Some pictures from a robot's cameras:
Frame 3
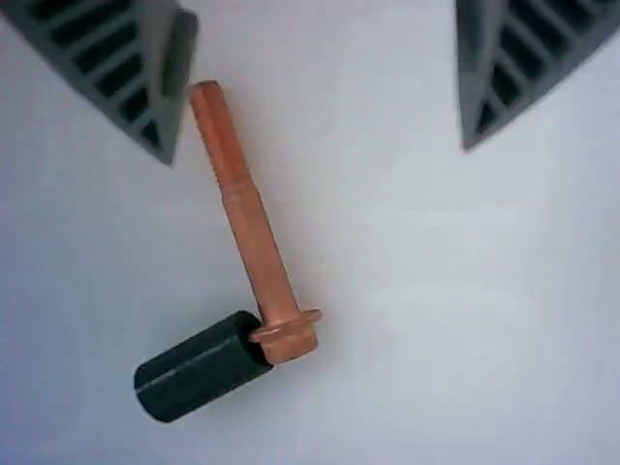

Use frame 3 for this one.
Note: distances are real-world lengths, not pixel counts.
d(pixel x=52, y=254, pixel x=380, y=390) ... 188 millimeters
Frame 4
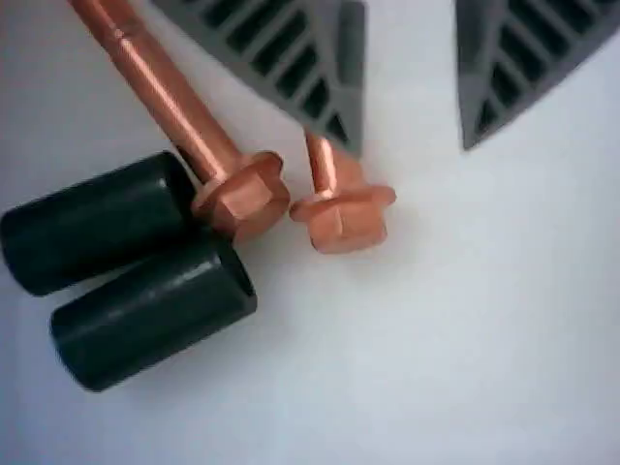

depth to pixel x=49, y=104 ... 201 millimeters
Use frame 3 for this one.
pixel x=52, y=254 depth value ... 236 millimeters
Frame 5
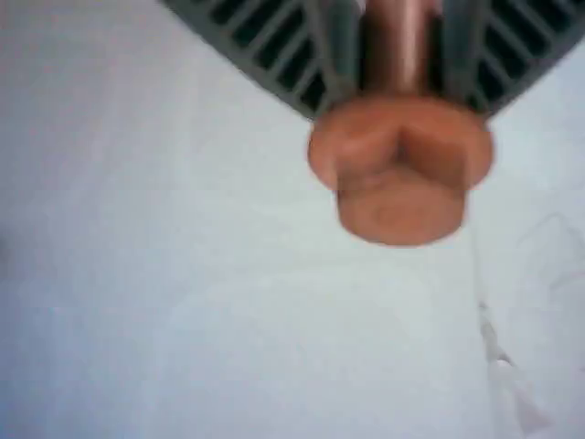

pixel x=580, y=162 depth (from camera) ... 193 millimeters
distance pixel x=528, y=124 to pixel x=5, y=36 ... 225 millimeters
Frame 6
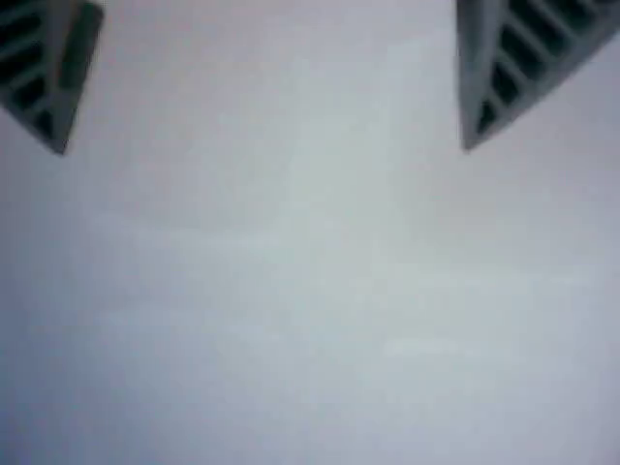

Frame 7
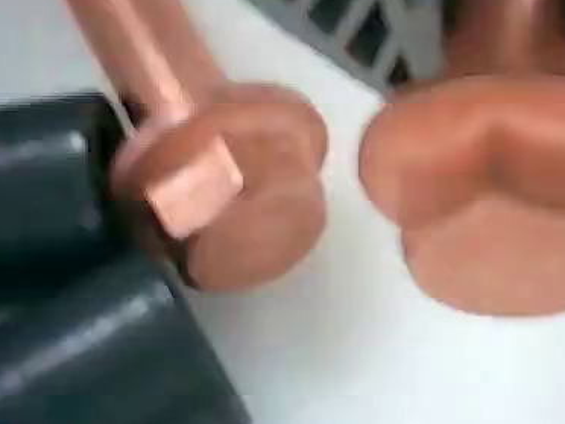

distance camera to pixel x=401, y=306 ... 168 millimeters
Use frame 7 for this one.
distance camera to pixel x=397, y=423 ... 179 millimeters
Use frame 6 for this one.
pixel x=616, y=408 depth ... 186 millimeters
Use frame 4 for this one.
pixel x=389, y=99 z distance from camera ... 208 millimeters
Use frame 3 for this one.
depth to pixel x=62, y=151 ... 247 millimeters
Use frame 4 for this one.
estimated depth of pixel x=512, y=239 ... 210 millimeters
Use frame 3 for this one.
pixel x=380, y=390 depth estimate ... 229 millimeters
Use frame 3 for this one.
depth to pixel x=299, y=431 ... 223 millimeters
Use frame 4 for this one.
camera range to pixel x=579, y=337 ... 210 millimeters
